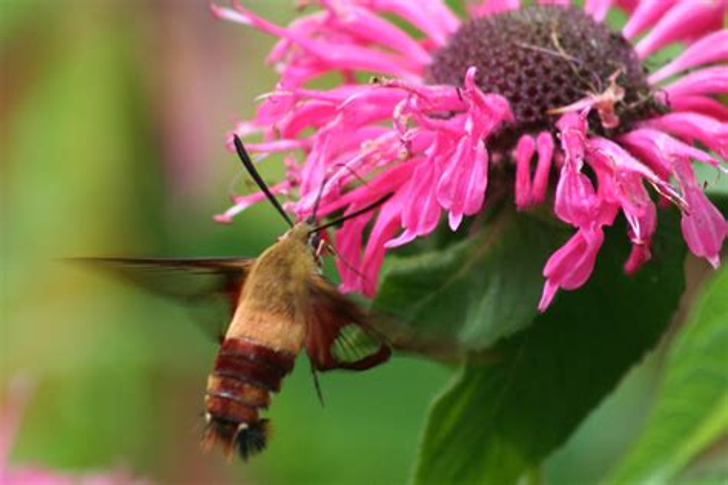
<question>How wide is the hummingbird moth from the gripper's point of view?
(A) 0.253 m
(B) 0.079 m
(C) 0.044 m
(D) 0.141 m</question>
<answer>(C)</answer>
